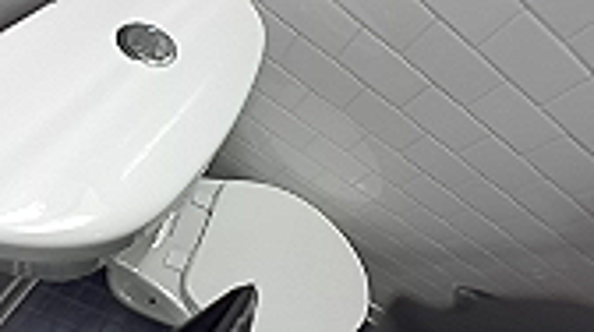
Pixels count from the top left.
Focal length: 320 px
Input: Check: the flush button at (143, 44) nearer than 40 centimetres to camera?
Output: yes
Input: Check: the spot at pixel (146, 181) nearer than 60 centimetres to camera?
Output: yes
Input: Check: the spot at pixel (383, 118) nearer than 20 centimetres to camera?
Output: no
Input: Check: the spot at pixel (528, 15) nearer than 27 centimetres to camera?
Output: no
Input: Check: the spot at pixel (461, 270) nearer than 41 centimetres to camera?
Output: no
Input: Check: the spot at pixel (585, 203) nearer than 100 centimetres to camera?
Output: yes
